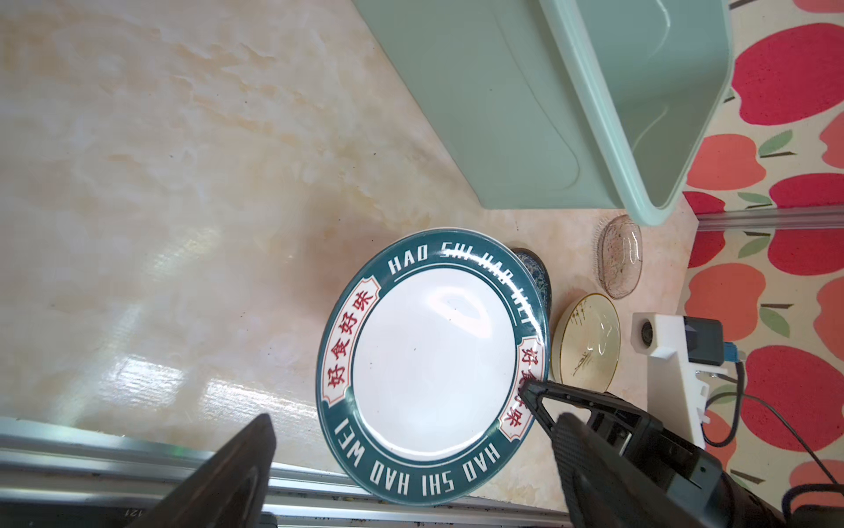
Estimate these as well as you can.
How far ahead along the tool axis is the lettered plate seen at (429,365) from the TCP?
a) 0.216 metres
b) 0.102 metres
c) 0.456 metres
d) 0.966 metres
b) 0.102 metres
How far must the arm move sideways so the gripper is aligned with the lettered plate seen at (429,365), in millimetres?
12 millimetres right
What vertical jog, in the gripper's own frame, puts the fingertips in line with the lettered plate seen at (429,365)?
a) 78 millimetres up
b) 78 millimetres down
b) 78 millimetres down
